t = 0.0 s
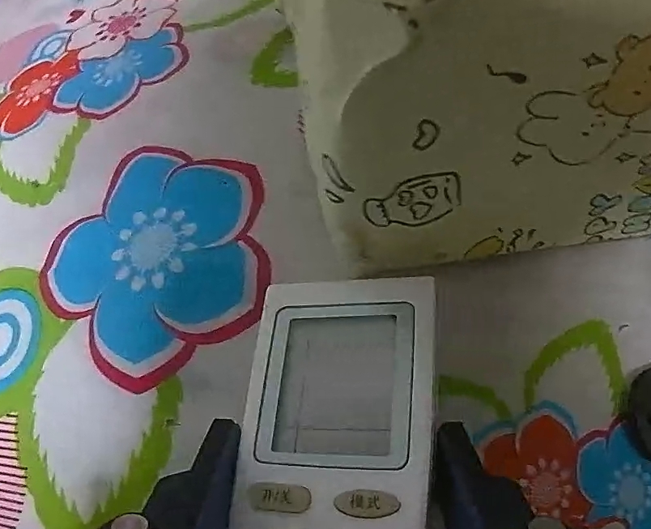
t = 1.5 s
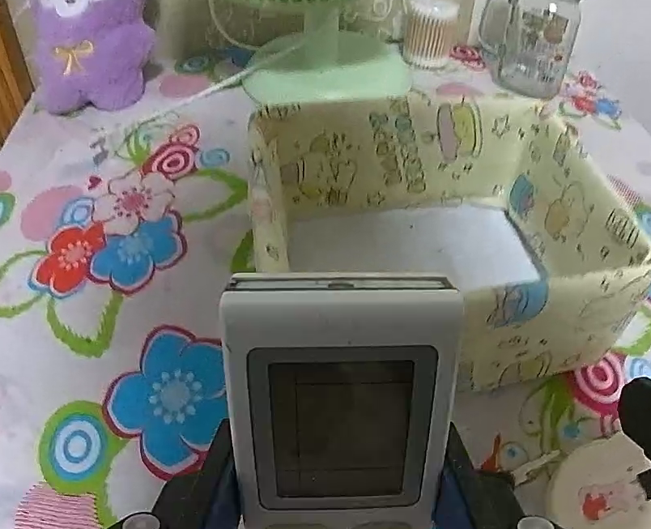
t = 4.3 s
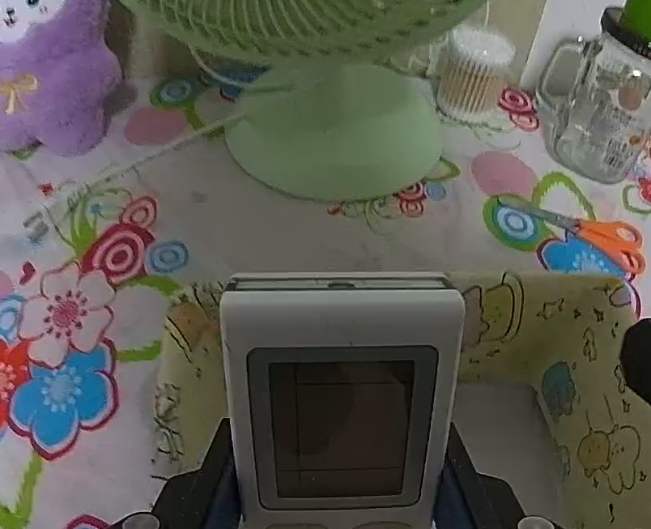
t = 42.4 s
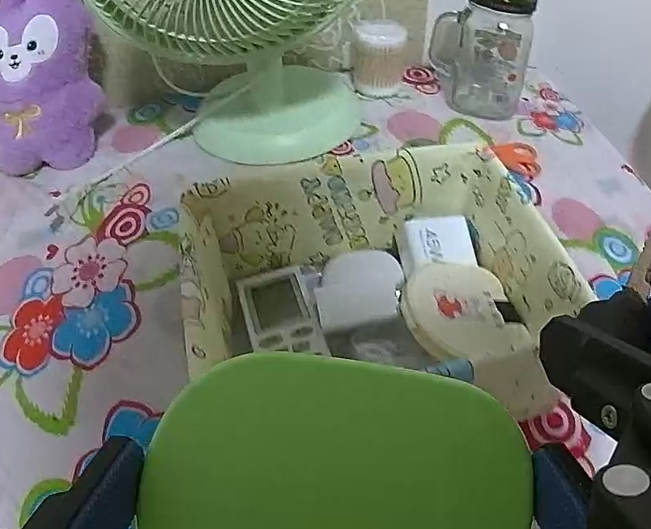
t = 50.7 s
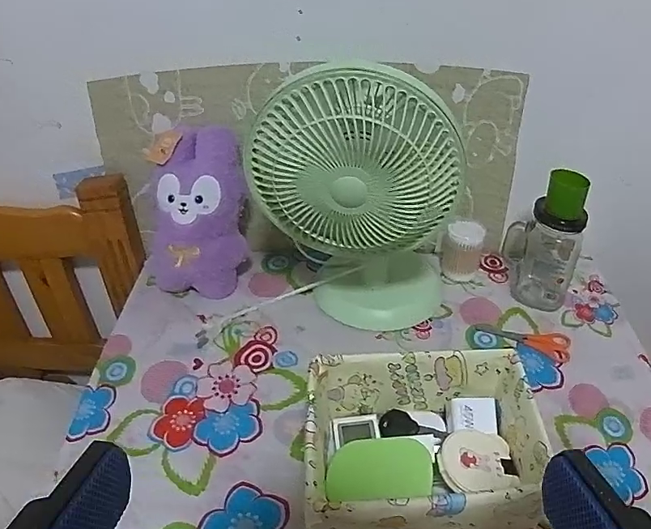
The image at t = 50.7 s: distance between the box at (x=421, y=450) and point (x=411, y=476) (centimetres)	2.6
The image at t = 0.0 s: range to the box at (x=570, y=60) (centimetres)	8.1
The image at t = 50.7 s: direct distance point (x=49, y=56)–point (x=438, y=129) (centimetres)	53.6
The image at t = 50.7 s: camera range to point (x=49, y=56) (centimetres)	57.6
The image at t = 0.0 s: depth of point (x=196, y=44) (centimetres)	23.1
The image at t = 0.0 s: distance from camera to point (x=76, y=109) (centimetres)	21.1
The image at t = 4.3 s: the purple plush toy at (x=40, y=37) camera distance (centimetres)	30.3
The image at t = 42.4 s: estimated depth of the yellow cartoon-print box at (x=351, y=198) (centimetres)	31.2
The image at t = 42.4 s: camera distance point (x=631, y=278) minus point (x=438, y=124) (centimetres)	-35.9
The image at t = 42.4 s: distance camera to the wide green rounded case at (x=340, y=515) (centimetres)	9.7
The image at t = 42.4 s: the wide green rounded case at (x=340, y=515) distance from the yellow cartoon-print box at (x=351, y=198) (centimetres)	23.5
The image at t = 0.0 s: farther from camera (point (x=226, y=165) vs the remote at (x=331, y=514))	point (x=226, y=165)
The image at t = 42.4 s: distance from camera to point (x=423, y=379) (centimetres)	11.2
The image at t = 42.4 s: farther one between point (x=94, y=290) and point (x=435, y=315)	point (x=94, y=290)
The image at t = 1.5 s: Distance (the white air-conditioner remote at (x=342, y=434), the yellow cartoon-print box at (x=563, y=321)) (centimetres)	16.7
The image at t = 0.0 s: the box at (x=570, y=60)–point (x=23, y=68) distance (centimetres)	29.1
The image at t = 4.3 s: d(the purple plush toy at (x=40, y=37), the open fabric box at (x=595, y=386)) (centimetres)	42.3
